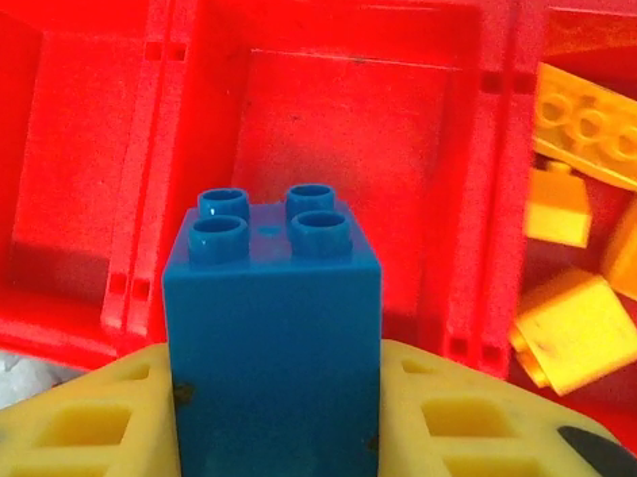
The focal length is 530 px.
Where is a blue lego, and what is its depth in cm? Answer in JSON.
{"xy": [272, 287], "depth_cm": 7.5}
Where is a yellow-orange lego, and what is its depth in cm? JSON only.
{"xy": [614, 138], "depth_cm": 21.3}
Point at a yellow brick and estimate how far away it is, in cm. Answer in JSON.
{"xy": [557, 204], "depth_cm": 21.0}
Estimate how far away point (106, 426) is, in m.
0.071
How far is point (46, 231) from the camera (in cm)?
28.9
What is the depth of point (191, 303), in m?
0.076
